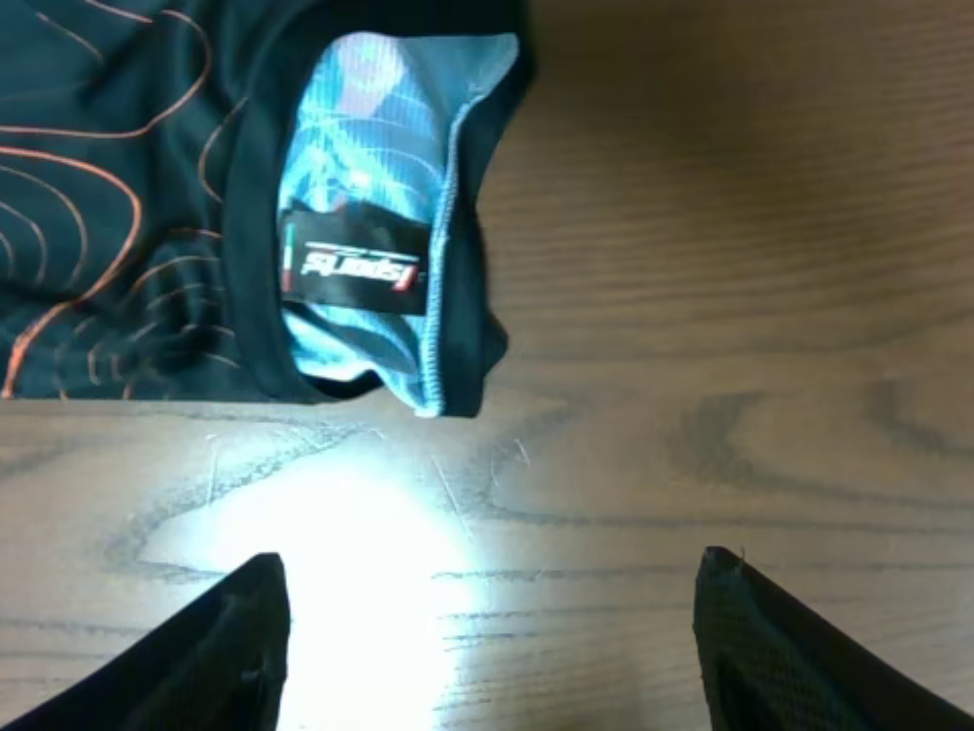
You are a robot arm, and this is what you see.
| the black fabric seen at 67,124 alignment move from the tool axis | Left 0.146 m / up 0.052 m. |
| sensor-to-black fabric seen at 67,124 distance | 0.226 m. |
